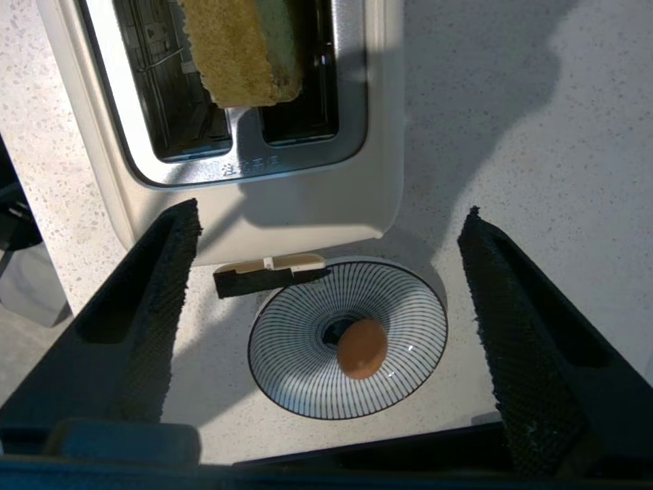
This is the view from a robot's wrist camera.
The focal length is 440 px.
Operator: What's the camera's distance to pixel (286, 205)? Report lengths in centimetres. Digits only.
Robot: 15.9
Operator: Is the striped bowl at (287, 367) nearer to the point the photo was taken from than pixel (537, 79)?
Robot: No.
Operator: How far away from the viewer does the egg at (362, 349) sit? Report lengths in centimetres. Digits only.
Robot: 38.5
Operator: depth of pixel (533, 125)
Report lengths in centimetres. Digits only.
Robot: 36.0
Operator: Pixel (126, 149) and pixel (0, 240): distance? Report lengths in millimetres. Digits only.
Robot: 1127
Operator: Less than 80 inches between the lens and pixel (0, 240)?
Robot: Yes.
